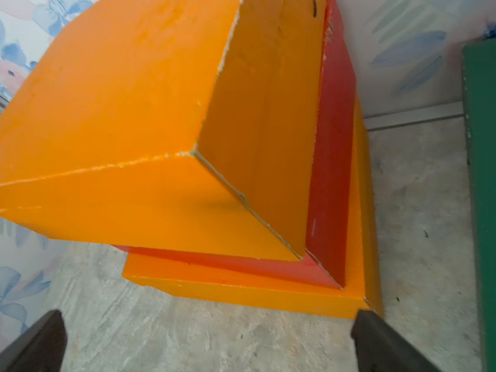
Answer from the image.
(1) Is the top orange box at x=148, y=143 positioned to the left or right of the gripper in this frame?
Solution: left
(2) Is the bottom orange box at x=184, y=279 positioned to the left or right of the gripper in this frame?
Solution: left
(3) Quick one: in the hand's frame, is the top orange box at x=148, y=143 up or down from the tool line, and how far in cm?
Solution: 3.6 up
(4) fingertips to the top orange box at x=148, y=143, forward component along the approach axis only in cm? Number only.
Solution: 5.4
